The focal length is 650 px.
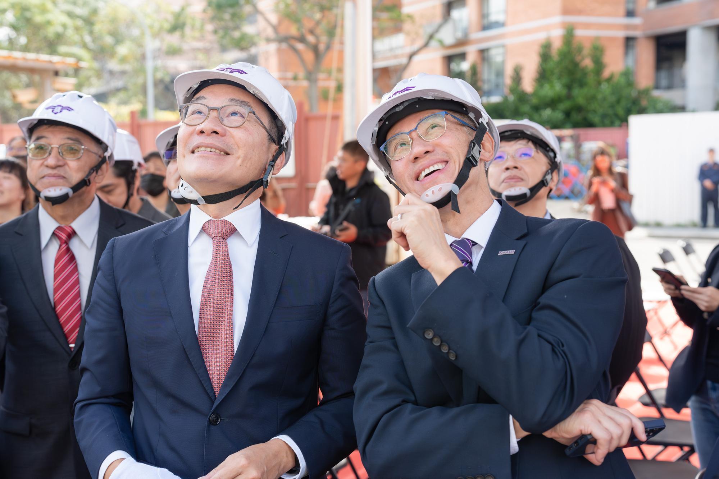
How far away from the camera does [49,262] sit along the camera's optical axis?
9.38 feet

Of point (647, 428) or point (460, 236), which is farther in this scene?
point (460, 236)

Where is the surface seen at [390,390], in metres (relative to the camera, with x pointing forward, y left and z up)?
(1.86, -0.09, -0.43)

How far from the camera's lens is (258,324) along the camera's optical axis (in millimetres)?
2045

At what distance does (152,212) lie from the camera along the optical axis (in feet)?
15.0

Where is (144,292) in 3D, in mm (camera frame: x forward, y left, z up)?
(2094, 687, -170)

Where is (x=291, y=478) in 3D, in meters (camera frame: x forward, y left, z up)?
(2.00, 0.21, -0.73)

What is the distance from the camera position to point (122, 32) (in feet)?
136

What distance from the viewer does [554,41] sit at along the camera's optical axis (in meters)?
33.8

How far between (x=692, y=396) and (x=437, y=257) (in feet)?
7.88

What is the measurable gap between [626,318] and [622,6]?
1471 inches

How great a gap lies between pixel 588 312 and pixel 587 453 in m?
0.36

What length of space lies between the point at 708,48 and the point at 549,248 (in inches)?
1431

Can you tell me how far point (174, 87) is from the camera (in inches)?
93.7

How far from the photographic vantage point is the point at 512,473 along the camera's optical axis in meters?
1.74

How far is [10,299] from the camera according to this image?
2.72 metres

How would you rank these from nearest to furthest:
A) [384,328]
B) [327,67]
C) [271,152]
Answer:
[384,328], [271,152], [327,67]

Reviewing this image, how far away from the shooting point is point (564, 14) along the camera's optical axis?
33.6 metres

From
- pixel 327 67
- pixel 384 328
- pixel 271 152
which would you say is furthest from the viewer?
pixel 327 67

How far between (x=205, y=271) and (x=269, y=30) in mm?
38625

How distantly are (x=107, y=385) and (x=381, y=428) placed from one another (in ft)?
3.00

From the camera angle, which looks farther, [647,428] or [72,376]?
[72,376]

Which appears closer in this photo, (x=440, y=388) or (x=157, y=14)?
(x=440, y=388)
